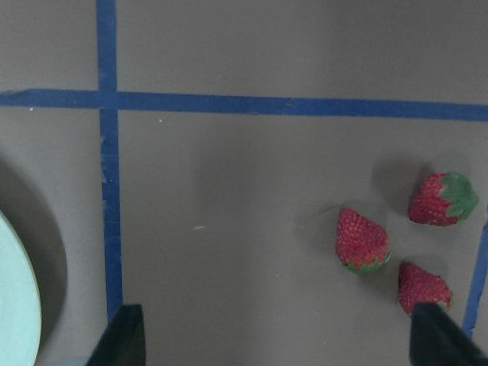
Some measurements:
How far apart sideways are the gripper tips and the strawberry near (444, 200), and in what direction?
Right by 98 mm
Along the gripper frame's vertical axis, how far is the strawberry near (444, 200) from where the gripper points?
Up by 24 mm
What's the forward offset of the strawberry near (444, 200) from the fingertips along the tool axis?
98 mm
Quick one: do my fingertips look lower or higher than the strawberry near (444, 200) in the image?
Lower
